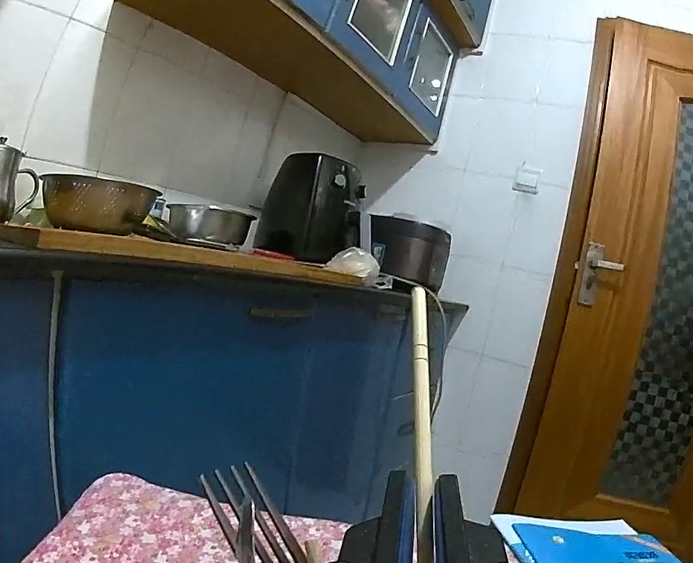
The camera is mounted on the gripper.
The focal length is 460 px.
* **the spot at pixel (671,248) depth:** 108.6 centimetres.
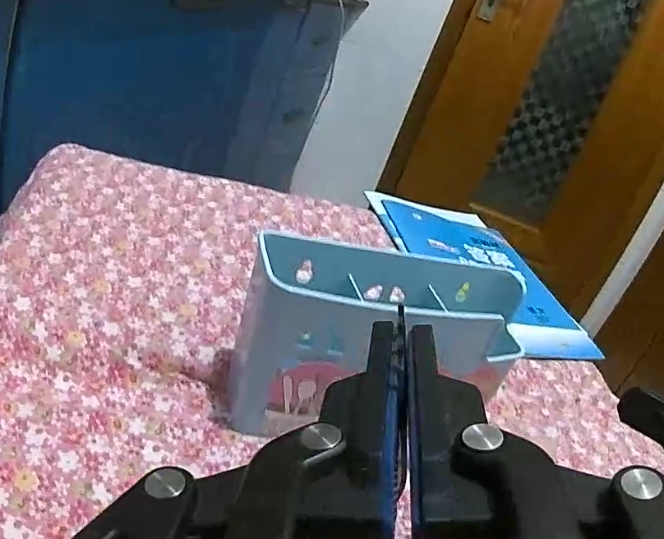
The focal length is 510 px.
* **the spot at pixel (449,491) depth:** 7.1 centimetres.
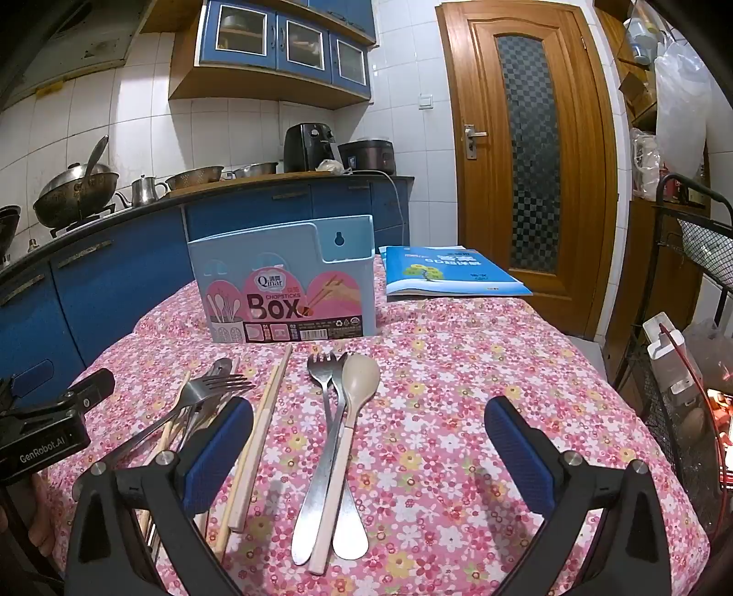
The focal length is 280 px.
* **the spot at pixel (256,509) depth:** 11.2 centimetres.
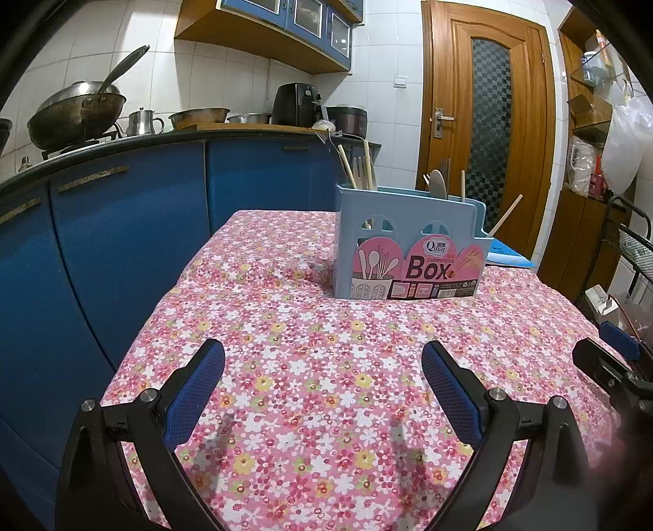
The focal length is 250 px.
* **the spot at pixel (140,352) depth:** 16.4 centimetres.
